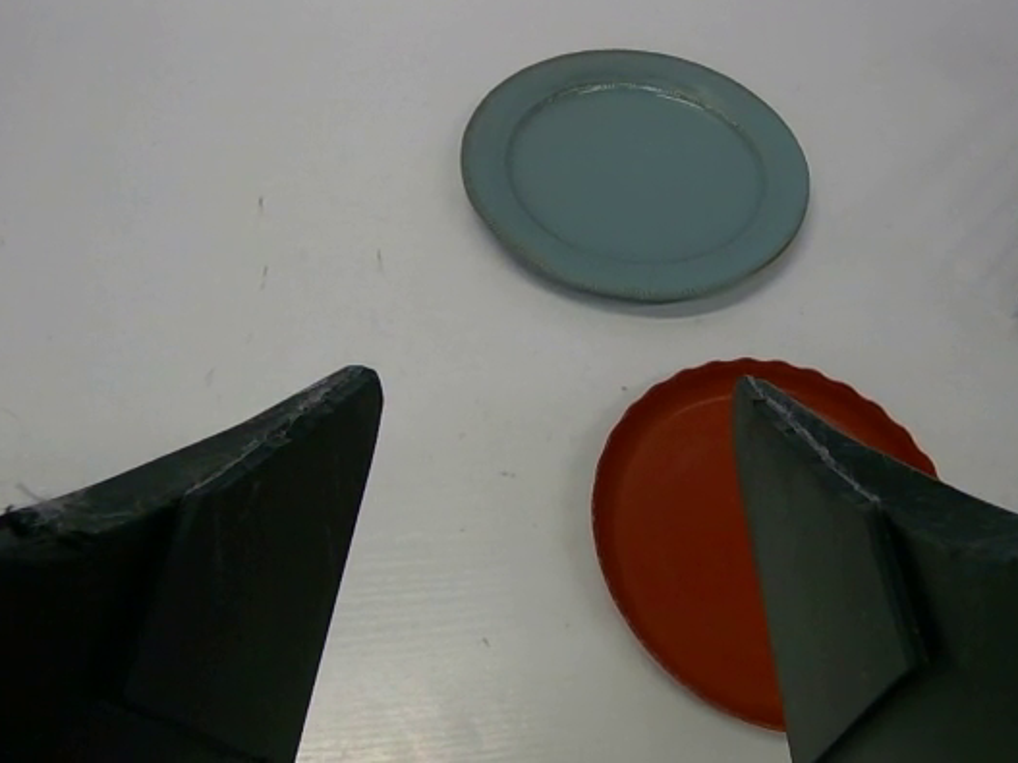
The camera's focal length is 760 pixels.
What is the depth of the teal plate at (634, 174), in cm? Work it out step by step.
Actual size ≈ 21.4 cm
Opposite edges: (463, 150), (805, 199)
Size in the image = sqrt((805 - 463)^2 + (199 - 150)^2) = 345 px
Depth = focal length * actual size / size in the image = 760 * 21.4 / 345 = 47.1 cm
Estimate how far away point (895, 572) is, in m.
0.072
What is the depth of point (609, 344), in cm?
41.4
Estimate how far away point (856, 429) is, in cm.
38.8
